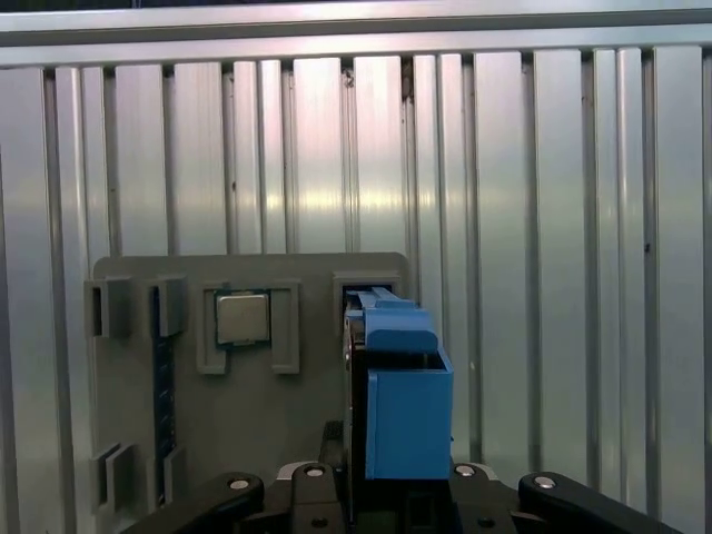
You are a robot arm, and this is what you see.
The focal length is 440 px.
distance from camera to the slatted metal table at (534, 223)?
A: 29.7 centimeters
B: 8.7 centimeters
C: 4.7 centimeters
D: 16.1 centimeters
A: 29.7 centimeters

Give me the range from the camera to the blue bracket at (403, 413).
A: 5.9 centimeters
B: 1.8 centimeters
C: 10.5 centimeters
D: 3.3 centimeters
C: 10.5 centimeters

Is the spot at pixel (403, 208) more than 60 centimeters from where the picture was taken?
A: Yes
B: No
B: No

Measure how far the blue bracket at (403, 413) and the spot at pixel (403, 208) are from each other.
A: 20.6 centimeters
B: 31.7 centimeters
A: 20.6 centimeters

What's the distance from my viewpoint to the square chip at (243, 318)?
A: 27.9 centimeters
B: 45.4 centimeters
A: 27.9 centimeters

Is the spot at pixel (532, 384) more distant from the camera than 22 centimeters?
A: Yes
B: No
A: Yes

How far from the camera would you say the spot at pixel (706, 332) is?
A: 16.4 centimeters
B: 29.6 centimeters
B: 29.6 centimeters

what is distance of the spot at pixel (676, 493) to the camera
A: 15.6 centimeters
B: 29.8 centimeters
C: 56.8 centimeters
B: 29.8 centimeters

